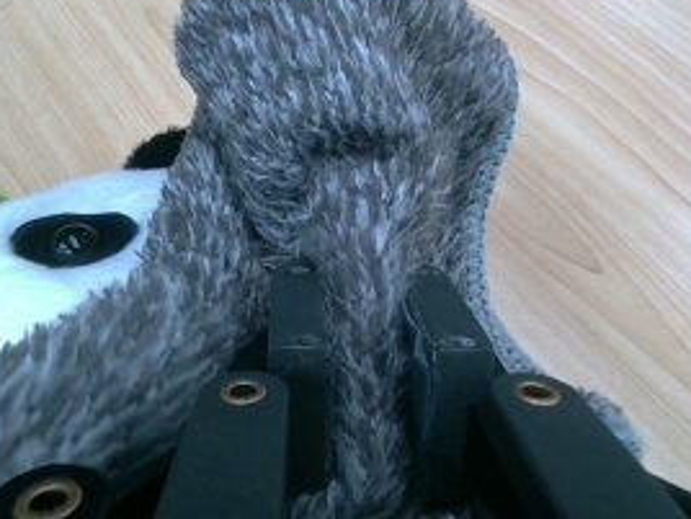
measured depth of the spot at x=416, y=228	9.9 cm
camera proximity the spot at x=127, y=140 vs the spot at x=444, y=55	the spot at x=444, y=55
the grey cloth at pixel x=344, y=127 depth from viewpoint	9.4 cm
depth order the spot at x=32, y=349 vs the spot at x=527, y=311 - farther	the spot at x=527, y=311
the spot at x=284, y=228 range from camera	9.9 cm
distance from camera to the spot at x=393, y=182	9.5 cm
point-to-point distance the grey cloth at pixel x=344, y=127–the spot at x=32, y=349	6.3 cm
